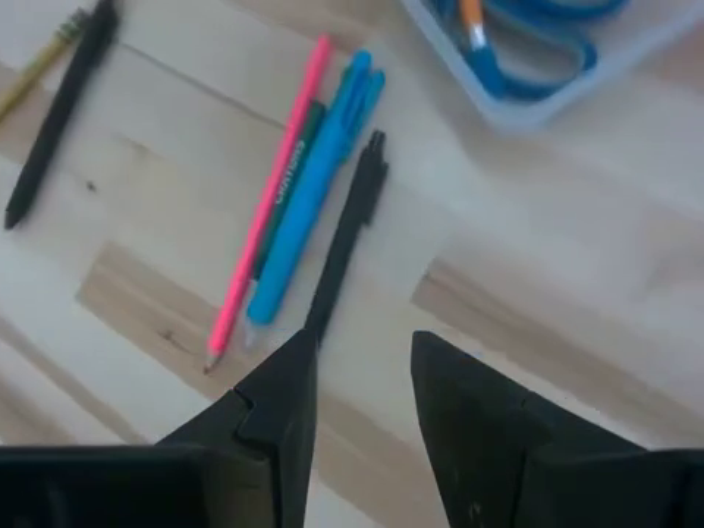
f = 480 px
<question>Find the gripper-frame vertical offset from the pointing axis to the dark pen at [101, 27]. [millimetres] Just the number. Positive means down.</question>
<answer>-87</answer>
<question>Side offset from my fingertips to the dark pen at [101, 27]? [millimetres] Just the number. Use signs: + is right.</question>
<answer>-129</answer>
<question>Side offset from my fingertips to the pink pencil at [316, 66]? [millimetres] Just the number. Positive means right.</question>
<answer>-13</answer>
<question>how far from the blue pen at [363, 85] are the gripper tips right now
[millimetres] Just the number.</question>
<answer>148</answer>
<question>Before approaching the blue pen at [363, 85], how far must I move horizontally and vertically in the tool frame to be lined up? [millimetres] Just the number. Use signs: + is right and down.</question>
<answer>[9, -57]</answer>
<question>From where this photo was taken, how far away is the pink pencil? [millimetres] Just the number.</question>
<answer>227</answer>
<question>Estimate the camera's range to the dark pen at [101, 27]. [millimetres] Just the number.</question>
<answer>257</answer>
